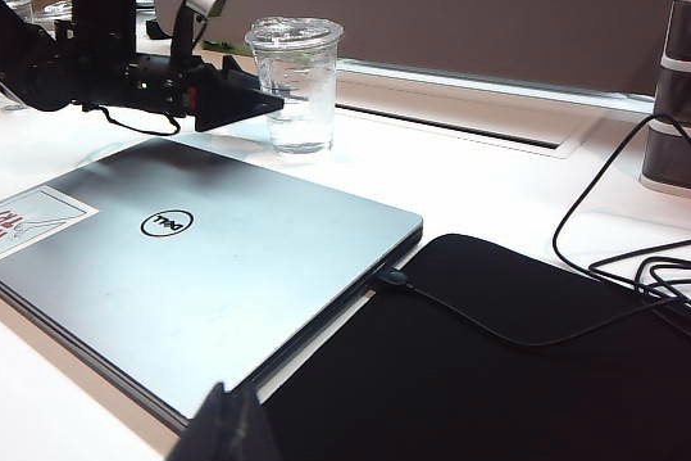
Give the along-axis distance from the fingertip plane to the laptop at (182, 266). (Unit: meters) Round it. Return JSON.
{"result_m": 0.24}
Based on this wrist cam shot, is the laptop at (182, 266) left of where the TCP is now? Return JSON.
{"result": true}
